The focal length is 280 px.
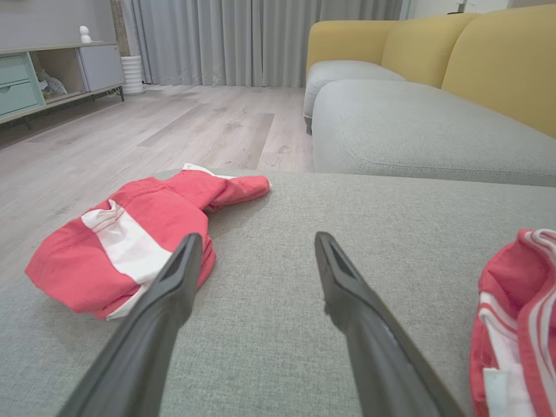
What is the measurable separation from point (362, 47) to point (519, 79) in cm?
191.4

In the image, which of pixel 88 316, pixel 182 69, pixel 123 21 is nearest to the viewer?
pixel 88 316

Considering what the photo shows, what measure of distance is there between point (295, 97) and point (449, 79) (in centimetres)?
175.1

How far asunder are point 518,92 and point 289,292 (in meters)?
1.15

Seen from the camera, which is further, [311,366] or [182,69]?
[182,69]

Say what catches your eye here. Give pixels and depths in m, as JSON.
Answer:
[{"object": "yellow sofa", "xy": [525, 76], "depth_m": 0.922}]

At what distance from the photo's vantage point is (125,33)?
2764 millimetres

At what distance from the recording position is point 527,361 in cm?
13.7

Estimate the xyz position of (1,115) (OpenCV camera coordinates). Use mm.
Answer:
(-1573, -536, 1467)

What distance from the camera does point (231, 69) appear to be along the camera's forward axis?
11.468 feet

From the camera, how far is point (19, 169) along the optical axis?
1290 mm

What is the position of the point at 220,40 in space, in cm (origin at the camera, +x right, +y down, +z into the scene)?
(-67.4, -198.8, 334.5)

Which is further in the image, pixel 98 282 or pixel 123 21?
pixel 123 21

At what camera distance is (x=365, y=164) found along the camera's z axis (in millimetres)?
597

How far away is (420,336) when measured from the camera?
0.19 meters

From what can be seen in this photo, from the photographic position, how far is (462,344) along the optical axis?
0.18m

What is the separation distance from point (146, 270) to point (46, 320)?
0.09 m

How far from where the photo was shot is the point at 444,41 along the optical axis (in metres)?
1.48
